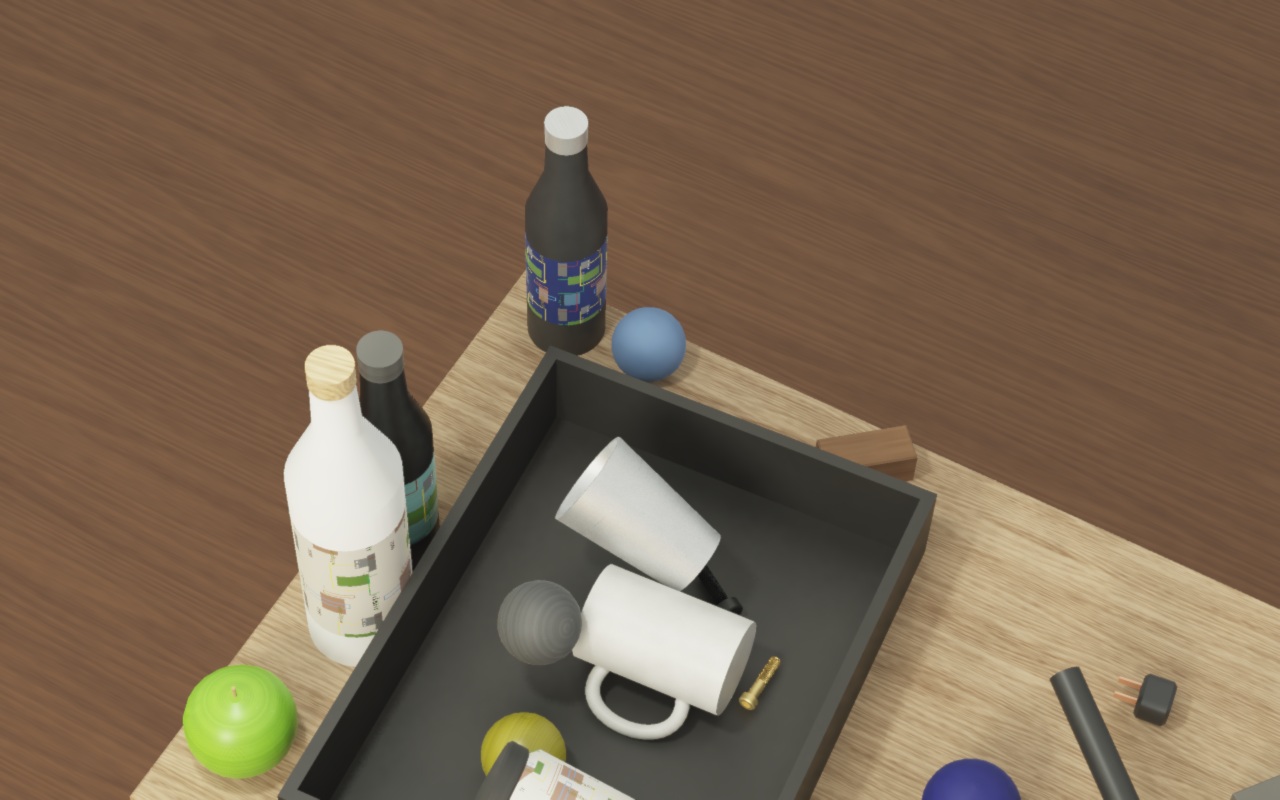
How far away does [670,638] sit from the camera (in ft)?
5.519

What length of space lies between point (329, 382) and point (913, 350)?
166.3 centimetres

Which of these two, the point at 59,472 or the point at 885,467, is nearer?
the point at 885,467

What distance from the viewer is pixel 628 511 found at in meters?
1.694

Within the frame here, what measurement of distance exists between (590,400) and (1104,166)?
1608 millimetres

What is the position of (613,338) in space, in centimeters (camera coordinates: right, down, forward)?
(-2.0, -4.6, 187.5)

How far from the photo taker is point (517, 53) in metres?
3.373

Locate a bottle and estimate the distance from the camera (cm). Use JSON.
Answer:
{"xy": [566, 242], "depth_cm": 179.8}

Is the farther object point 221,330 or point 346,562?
point 221,330

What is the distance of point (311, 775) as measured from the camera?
64.05 inches

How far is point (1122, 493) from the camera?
9.772ft

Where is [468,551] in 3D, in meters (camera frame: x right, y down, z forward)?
(-0.122, 0.107, 1.782)

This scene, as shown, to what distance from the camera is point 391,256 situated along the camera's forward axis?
124.54 inches

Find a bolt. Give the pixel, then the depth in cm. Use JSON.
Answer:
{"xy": [719, 592], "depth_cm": 177.0}

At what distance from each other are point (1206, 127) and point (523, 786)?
2024 mm

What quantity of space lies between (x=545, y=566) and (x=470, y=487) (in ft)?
0.298

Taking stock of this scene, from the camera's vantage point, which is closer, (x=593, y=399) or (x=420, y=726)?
(x=420, y=726)

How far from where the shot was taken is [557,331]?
188.5 centimetres

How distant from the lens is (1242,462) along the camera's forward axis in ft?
9.871
